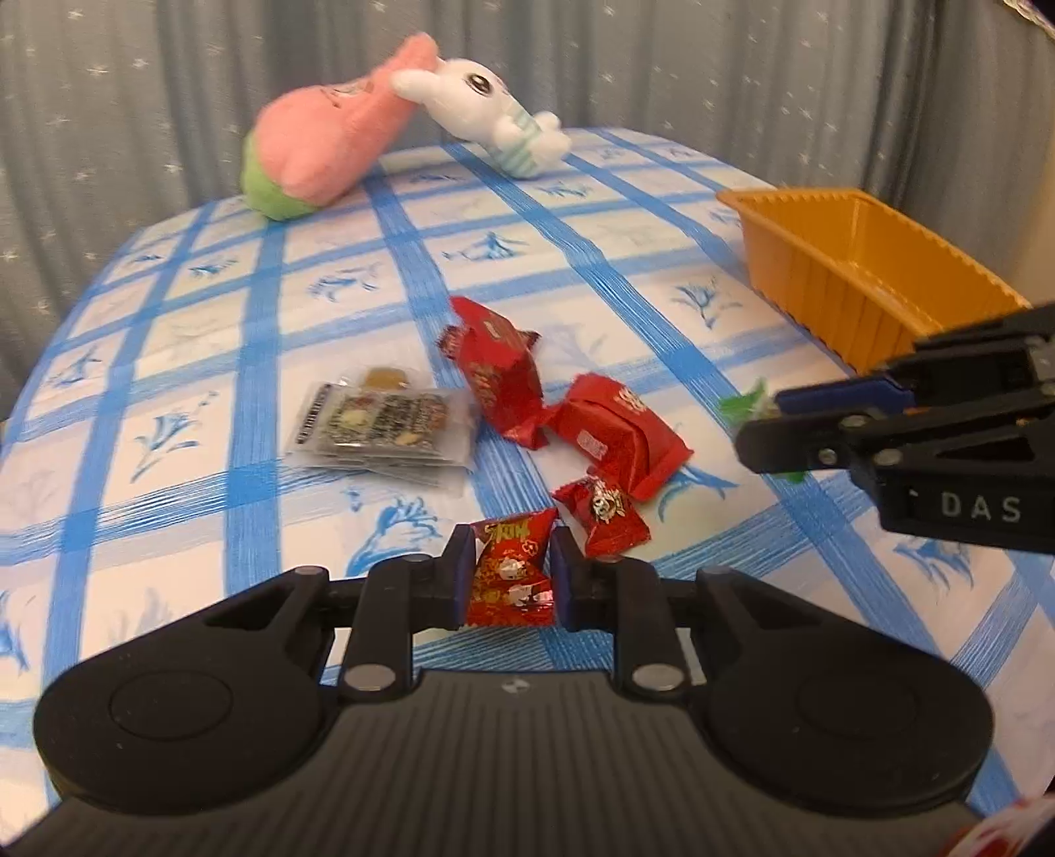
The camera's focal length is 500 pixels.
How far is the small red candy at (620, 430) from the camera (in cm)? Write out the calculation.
Actual size ≈ 3.3 cm
Edges: (592, 460), (645, 405)
Apparent size = √((645 - 592)² + (460 - 405)²) = 76 px
Depth = focal length · actual size / apparent size = 500 · 3.3 / 76 = 21.7 cm
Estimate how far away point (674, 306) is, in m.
0.309
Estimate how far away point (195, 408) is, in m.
0.248
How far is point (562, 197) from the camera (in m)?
0.446
